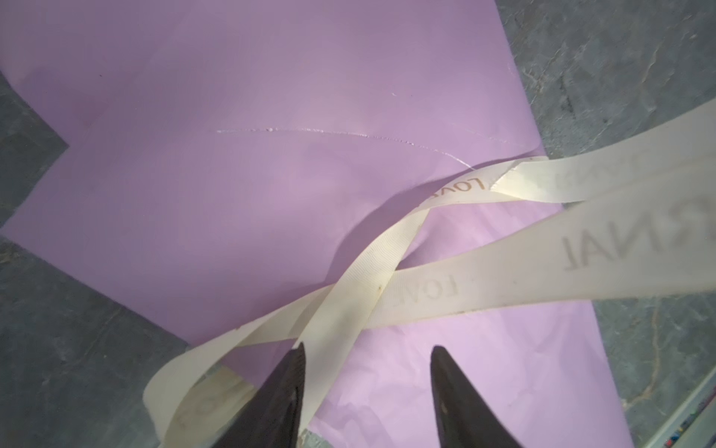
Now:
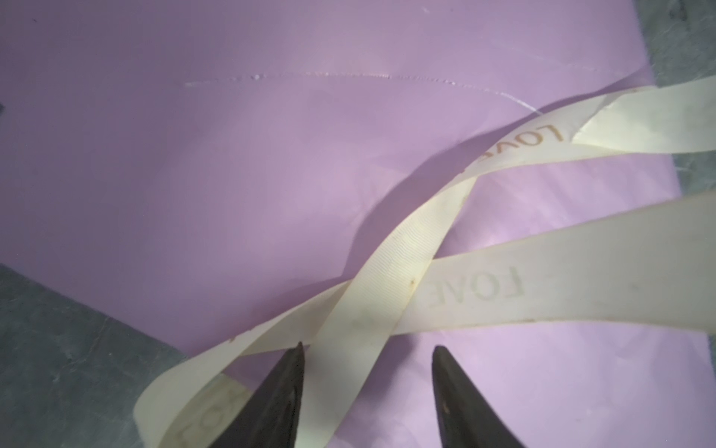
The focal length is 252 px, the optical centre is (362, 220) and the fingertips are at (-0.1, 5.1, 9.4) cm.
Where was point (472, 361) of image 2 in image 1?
[423, 351]
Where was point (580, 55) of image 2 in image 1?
[498, 131]
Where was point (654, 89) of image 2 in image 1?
[544, 159]
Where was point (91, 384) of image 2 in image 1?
[81, 387]
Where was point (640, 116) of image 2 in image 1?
[531, 176]
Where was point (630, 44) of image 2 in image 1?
[529, 128]
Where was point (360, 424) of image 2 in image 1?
[335, 407]
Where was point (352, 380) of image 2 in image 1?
[330, 366]
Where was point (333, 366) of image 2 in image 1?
[316, 357]
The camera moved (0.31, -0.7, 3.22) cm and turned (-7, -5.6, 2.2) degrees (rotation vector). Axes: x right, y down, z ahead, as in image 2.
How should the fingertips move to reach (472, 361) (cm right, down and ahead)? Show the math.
In image 1: (423, 351)
Lens distortion: small
With the camera's turn undone = (423, 351) rotated by (7, 5.6, -2.2) degrees = (450, 314)
Disparity in y = 314 - 361 = -47 px
Pixels from centre = 314 - 220 = 94 px
Depth = (focal length * move down - pixels from centre * move ahead) / disparity = (252 * (-0.7) - 94 * 3.22) / (-47) = (-176.4 - 302.68) / (-47) = -479.08 / (-47) = 10.2 cm
Right of the camera: about 4.4 cm
Down from the camera: about 5.3 cm
From the fingertips = (right, down, depth) - fingertips = (4.4, 5.3, 10.2) - (-0.1, 5.1, 9.4) = (4.5, 0.2, 0.8) cm
Is that point where the fingertips would close? maybe
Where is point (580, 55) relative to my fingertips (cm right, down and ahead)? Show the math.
In image 1: (498, 131)
Lens distortion: small
With the camera's turn undone = (498, 131) rotated by (7, 5.6, -2.2) degrees = (536, 81)
Disparity in x = 536 - 580 = -44 px
Pixels from centre = 536 - 362 = 174 px
Depth = (focal length * move right - pixels from centre * move ahead) / disparity = (252 * 0.31 - 174 * 3.22) / (-44) = (78.12 - 560.28) / (-44) = -482.16 / (-44) = 11.0 cm
Right of the camera: about 9.5 cm
Down from the camera: about -6.8 cm
From the fingertips = (right, down, depth) - fingertips = (9.5, -6.8, 11.0) - (-0.1, 5.1, 9.4) = (9.6, -11.9, 1.6) cm
Is that point where the fingertips would close? no
